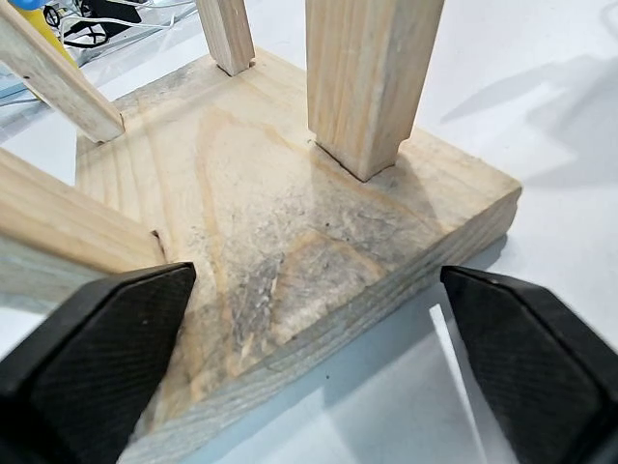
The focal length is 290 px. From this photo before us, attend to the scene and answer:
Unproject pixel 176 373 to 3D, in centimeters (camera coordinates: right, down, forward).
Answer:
(-3.8, 3.3, 8.0)

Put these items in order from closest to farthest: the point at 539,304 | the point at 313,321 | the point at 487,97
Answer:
the point at 539,304, the point at 313,321, the point at 487,97

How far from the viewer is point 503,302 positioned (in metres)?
0.068

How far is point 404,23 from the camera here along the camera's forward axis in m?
0.081

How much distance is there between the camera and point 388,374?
9.6 cm

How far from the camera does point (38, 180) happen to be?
3.37 inches

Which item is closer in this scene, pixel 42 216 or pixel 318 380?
pixel 42 216

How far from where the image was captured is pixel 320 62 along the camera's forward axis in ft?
0.306

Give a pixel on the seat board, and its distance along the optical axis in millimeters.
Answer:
(290,241), 97 millimeters

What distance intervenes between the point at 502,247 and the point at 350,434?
0.290ft

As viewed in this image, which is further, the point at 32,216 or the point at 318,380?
the point at 318,380

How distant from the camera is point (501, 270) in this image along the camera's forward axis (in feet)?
0.358

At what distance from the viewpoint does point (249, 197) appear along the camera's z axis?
0.382 ft

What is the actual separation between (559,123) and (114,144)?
24.0 centimetres

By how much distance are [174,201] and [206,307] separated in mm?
59

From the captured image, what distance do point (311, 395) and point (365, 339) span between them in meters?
0.026

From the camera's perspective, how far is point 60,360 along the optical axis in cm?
5.0

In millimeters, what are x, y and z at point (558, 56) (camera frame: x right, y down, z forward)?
(149, -119, 176)
